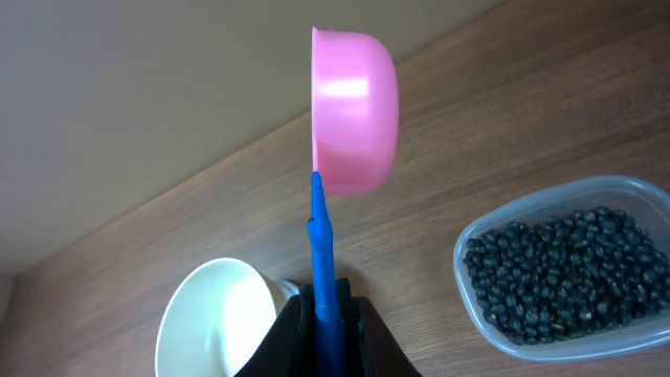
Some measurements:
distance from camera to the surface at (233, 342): 40.8 cm
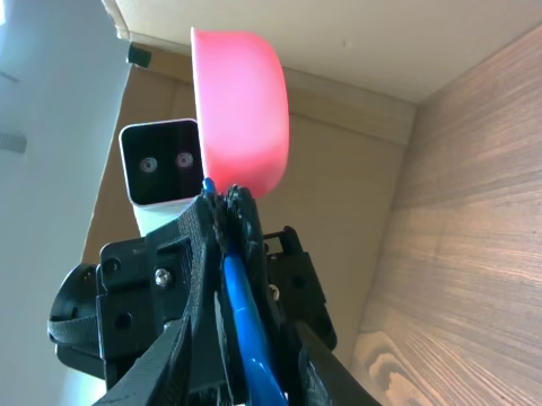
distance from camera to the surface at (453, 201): 67.2 cm
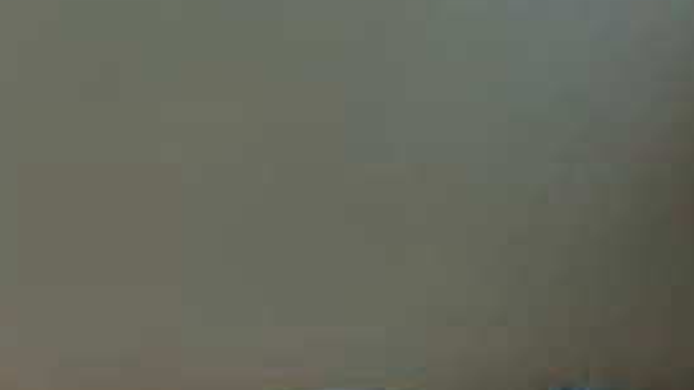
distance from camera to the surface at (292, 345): 73.5 cm
